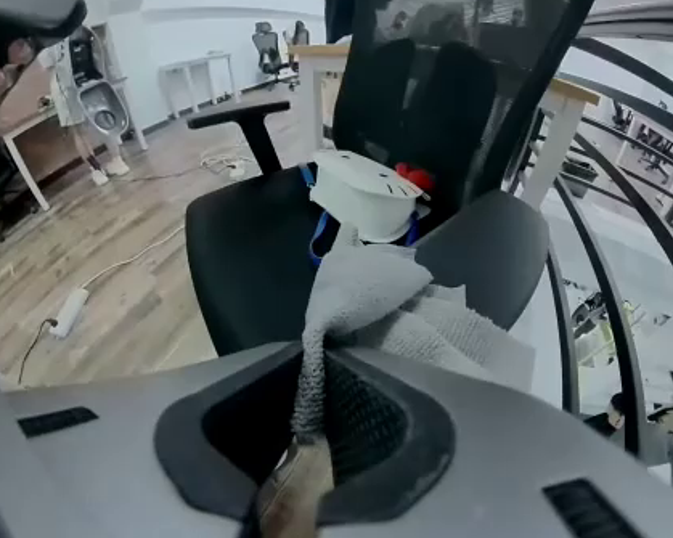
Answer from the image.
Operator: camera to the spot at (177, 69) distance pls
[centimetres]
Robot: Approximately 207.1 cm.
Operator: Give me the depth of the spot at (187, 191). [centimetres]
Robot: The depth is 132.8 cm.
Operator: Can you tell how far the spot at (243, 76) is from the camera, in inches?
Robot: Somewhere near 121.6 in.
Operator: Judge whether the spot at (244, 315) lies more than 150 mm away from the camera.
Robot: yes
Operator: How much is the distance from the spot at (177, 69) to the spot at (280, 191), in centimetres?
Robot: The distance is about 340.0 cm.
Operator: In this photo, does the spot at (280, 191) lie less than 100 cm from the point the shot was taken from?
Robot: yes
